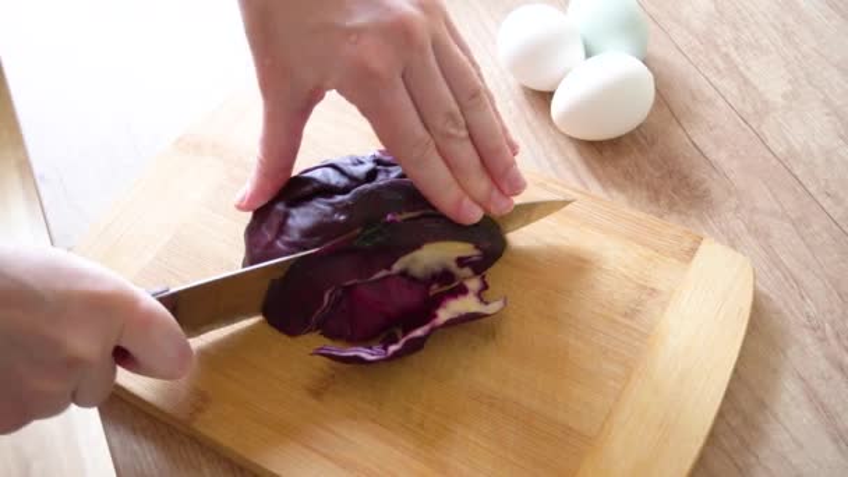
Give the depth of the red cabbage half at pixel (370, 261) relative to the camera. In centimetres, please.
52.7 centimetres.

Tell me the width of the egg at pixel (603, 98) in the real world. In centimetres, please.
4.2 centimetres.

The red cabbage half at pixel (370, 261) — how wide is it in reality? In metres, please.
0.122 metres.

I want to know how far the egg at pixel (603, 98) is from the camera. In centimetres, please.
59.1 centimetres.

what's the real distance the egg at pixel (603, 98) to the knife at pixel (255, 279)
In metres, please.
0.203 metres.

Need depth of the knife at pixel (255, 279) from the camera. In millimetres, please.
517 millimetres.

